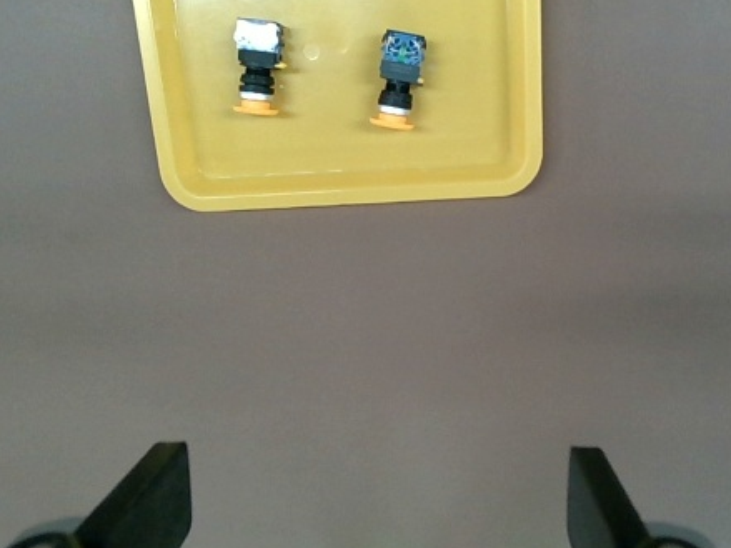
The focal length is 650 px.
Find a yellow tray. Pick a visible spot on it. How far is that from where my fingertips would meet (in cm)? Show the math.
Where the fingertips would meet: pixel (386, 460), depth ≈ 16.4 cm
Yellow tray: pixel (342, 169), depth ≈ 59.1 cm
Forward = object depth − fingertip depth = 59.1 − 16.4 = 42.7 cm
Right of the fingertips ≈ -6.8 cm
Down from the fingertips ≈ -11.2 cm
Distance = √(forward² + right² + down²) = √(42.7² + (-6.8)² + (-11.2)²) = 44.7 cm
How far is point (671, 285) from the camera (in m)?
0.61
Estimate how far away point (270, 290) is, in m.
0.62
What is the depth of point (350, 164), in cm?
58.9
